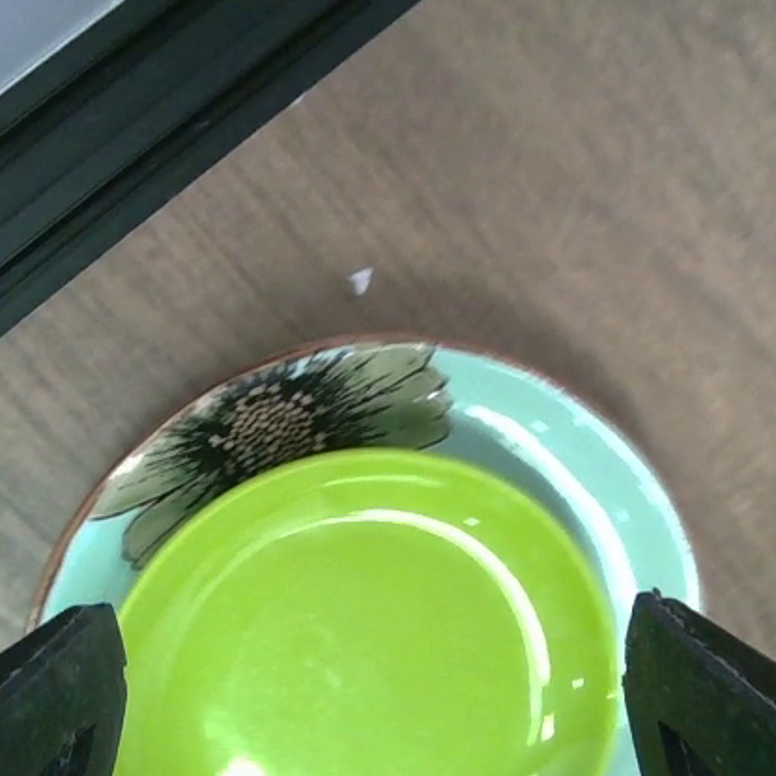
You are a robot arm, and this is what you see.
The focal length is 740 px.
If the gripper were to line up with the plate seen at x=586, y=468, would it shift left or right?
That's right.
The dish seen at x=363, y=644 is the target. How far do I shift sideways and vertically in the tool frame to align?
The gripper should go 0.3 cm left and 9.1 cm down.
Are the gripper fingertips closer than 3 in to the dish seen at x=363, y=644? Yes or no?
No
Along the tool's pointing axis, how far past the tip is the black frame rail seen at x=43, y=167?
I'd say 15.4 cm.
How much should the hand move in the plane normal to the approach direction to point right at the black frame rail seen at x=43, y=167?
Move 9.9 cm left and 3.7 cm up.
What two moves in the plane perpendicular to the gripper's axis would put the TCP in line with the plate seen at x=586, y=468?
Move 6.4 cm right and 4.5 cm down.
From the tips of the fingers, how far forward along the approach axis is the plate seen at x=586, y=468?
11.6 cm ahead.
